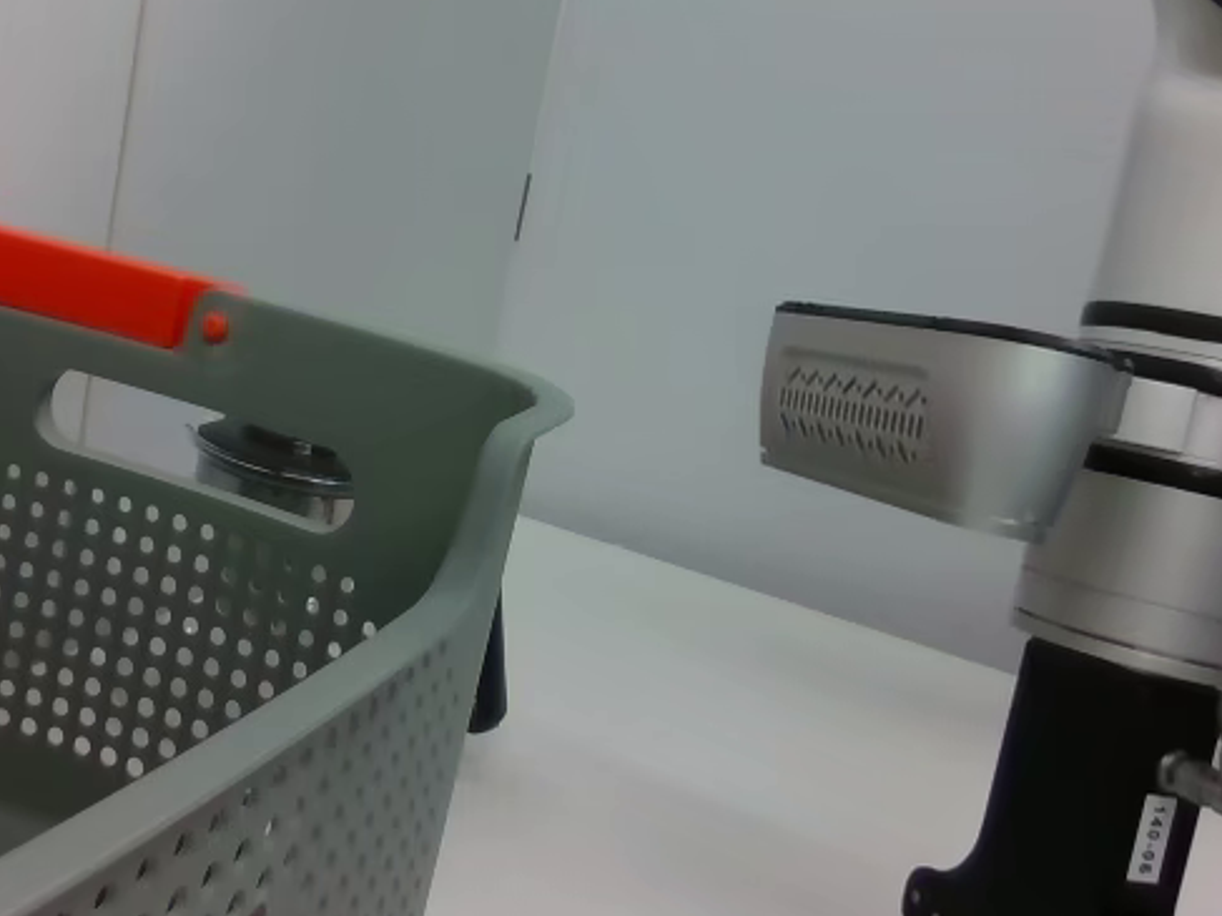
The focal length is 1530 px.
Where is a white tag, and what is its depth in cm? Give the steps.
Location: (1160, 809)
Endpoints: (1142, 881), (1162, 796)
Size in pixels = sqrt((1162 - 1142)^2 + (881 - 796)^2) = 87 px
True size ≈ 2.3 cm
Depth = focal length * true size / size in pixels = 1530 * 2.3 / 87 = 40.4 cm
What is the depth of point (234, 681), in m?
0.460
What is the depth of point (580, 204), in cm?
92.6
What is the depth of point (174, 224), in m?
0.633
